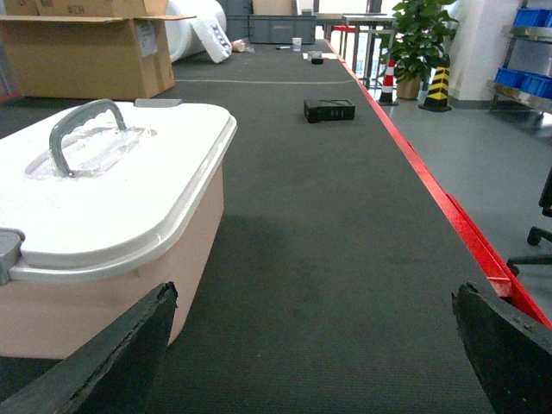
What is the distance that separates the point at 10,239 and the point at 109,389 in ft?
0.68

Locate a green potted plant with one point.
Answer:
(420, 35)

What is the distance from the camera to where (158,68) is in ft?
4.11

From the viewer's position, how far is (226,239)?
49.5cm

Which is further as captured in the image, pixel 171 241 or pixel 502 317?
pixel 171 241

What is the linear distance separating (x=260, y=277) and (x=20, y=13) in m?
1.30

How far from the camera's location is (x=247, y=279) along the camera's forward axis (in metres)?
0.42

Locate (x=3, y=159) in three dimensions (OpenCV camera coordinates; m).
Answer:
(-0.268, -0.053, 0.330)

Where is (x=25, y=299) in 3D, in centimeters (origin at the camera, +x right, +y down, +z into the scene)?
(-19.5, 6.5, 26.0)

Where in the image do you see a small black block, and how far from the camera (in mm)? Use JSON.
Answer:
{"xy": [328, 109], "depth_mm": 977}

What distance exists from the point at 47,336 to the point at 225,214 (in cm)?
30.5

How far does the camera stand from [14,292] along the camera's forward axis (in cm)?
25.5

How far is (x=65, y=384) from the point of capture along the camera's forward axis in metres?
0.06

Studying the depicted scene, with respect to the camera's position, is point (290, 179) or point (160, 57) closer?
point (290, 179)

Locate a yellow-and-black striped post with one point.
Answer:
(439, 86)

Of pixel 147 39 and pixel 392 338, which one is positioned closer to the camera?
pixel 392 338

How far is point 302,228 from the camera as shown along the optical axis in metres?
0.52

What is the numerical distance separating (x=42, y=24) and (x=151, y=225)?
1.23m

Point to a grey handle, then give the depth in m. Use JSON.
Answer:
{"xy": [77, 118], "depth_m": 0.325}

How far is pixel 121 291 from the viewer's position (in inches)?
9.91

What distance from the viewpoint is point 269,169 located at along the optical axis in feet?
2.33
